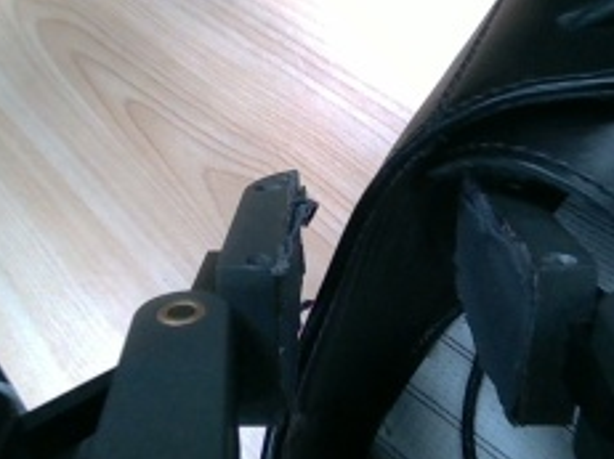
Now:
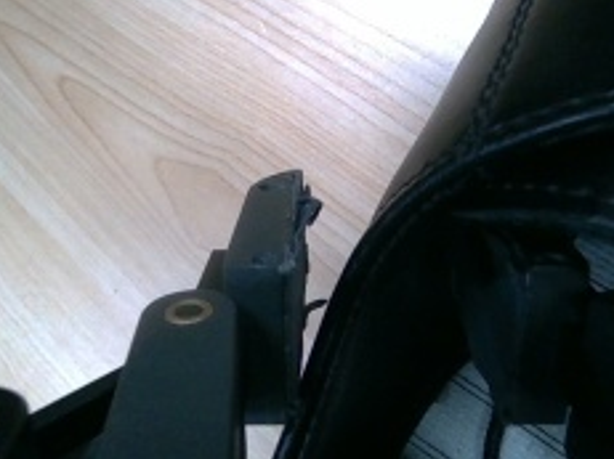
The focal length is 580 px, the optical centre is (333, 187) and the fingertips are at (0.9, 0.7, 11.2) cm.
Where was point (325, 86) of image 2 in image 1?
[351, 111]
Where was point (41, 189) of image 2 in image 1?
[106, 194]
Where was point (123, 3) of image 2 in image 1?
[185, 41]
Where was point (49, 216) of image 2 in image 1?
[111, 216]
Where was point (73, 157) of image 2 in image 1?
[135, 167]
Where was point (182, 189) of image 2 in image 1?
[226, 195]
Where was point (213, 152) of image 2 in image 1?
[254, 164]
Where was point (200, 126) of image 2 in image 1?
[244, 142]
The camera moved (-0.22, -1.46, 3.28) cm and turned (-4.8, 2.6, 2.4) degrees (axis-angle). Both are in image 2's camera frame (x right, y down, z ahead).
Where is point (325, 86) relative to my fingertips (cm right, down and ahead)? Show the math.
Match in image 1: (351, 111)
Lens distortion: small
Without the rotation = (351, 111) rotated by (4.8, -2.6, -2.4) degrees = (320, 61)
Parallax in y = 61 − 86 = -25 px
Pixels from centre = 61 − 187 = -126 px
Depth = (focal length × move down − pixels from centre × move ahead) ÷ parallax = (580 × (-1.46) − (-126) × 3.28) ÷ (-25) = (-846.8 − (-413.28)) ÷ (-25) = -433.52 ÷ (-25) = 17.3 cm
Right of the camera = (x − centre x) × depth ÷ focal length = (325 − 333) × 17.3 ÷ 580 = -0.2 cm
Down from the camera = (y − centre y) × depth ÷ focal length = (86 − 187) × 17.3 ÷ 580 = -3.0 cm
Offset = (right, down, depth) − fingertips = (-0.2, -3.0, 17.3) − (0.9, 0.7, 11.2) = (-1.1, -3.7, 6.1) cm
Between the fingers? no
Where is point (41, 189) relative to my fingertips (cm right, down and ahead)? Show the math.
Match in image 1: (106, 194)
Lens distortion: small
Without the rotation = (106, 194) rotated by (4.8, -2.6, -2.4) degrees = (74, 155)
Parallax in y = 155 − 189 = -34 px
Pixels from centre = 155 − 187 = -32 px
Depth = (focal length × move down − pixels from centre × move ahead) ÷ parallax = (580 × (-1.46) − (-32) × 3.28) ÷ (-34) = (-846.8 − (-104.96)) ÷ (-34) = -741.84 ÷ (-34) = 21.8 cm
Right of the camera = (x − centre x) × depth ÷ focal length = (41 − 333) × 21.8 ÷ 580 = -11.0 cm
Down from the camera = (y − centre y) × depth ÷ focal length = (189 − 187) × 21.8 ÷ 580 = 0.1 cm
Offset = (right, down, depth) − fingertips = (-11.0, 0.1, 21.8) − (0.9, 0.7, 11.2) = (-11.9, -0.6, 10.6) cm
Between the fingers? no
